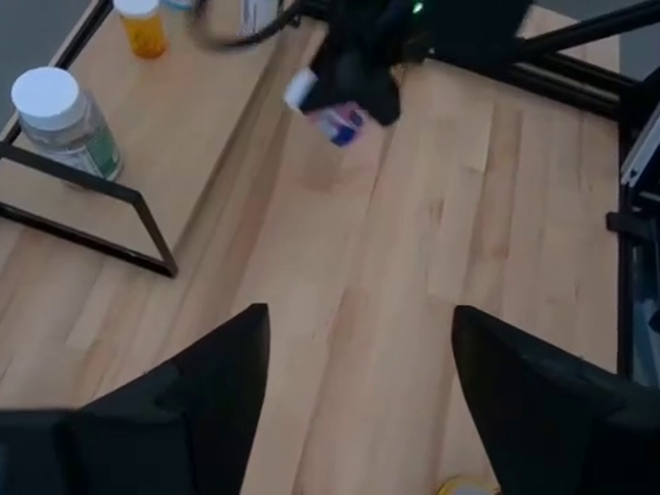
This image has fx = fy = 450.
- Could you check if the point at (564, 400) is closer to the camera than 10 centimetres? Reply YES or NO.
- YES
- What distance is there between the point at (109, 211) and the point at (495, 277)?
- About 43.7 centimetres.
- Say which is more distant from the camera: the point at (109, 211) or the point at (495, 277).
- The farther one is the point at (495, 277).
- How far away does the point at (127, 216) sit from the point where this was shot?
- Around 44.1 centimetres.
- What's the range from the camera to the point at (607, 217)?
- 59.8 centimetres.
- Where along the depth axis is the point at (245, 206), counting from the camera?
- 51.6 centimetres, roughly.
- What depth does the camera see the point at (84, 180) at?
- About 30.3 centimetres.
